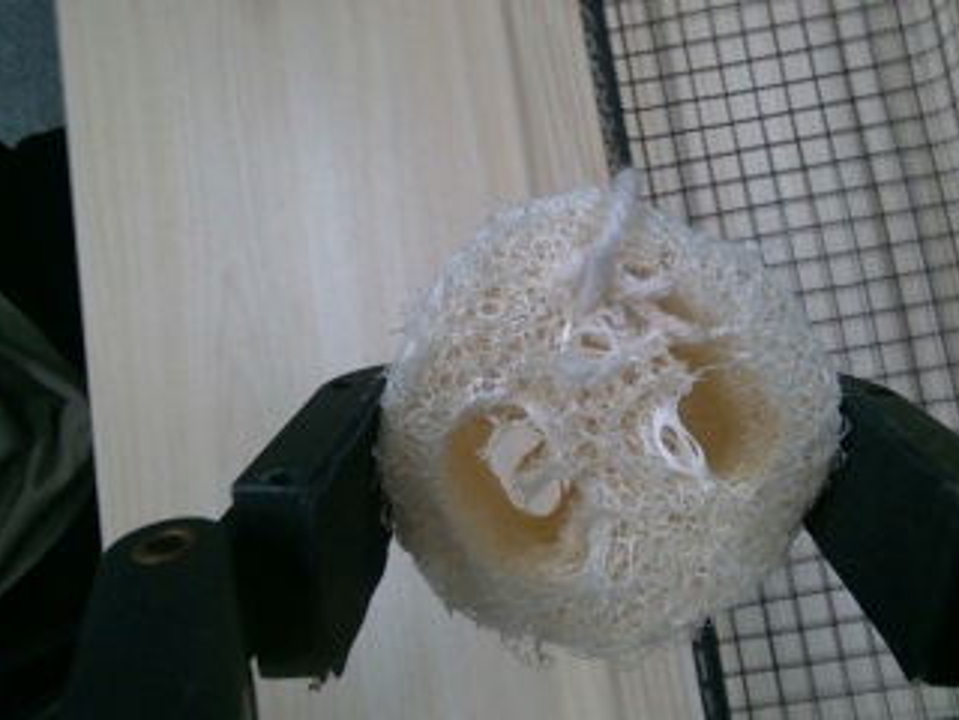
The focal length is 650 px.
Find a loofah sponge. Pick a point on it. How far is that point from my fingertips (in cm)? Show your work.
Where the fingertips would meet: pixel (586, 397), depth ≈ 11.2 cm
Loofah sponge: pixel (609, 442), depth ≈ 7.2 cm
Ahead = object depth - fingertip depth = 7.2 - 11.2 = -4.0 cm
Right of the fingertips ≈ -0.1 cm
Down from the fingertips ≈ 0.3 cm
Distance = sqrt(ahead^2 + right^2 + down^2) = sqrt((-4.0)^2 + (-0.1)^2 + 0.3^2) = 4.0 cm
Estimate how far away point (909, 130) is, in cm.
27.0
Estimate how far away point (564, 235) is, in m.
0.07
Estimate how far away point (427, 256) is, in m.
0.28
